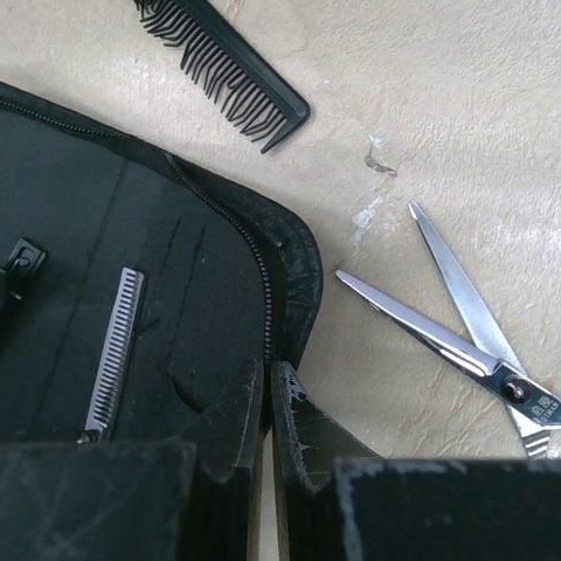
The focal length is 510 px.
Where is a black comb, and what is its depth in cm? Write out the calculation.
Location: (264, 108)
Edges: (197, 83), (242, 37)
Apparent span = √((242 - 197)² + (83 - 37)²) = 64 px
Actual span ≈ 2.4 cm
Depth = focal length × actual span / apparent span = 510 × 2.4 / 64 = 19.1 cm
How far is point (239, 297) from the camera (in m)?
0.17
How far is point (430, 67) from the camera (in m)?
0.17
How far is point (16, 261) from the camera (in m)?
0.20
